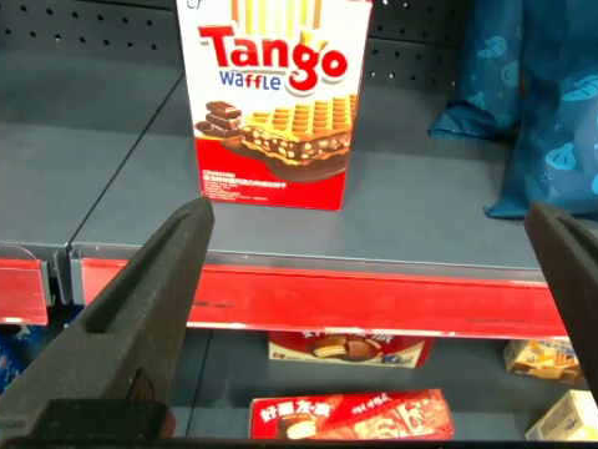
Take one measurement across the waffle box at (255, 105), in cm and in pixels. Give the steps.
Physical size ≈ 10.9 cm
Edge pixels: (189, 105), (356, 105)
Size in the image = 356 - 189 = 167 px
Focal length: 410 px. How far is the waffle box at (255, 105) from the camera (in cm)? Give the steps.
Distance from the camera = focal length × physical size / size in the image = 410 × 10.9 / 167 = 26.8 cm
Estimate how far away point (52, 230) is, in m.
0.268
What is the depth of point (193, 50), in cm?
24.2
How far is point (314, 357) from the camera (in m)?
0.701
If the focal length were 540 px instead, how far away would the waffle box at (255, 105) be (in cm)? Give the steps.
Distance from the camera = focal length × physical size / size in the image = 540 × 10.9 / 167 = 35.2 cm
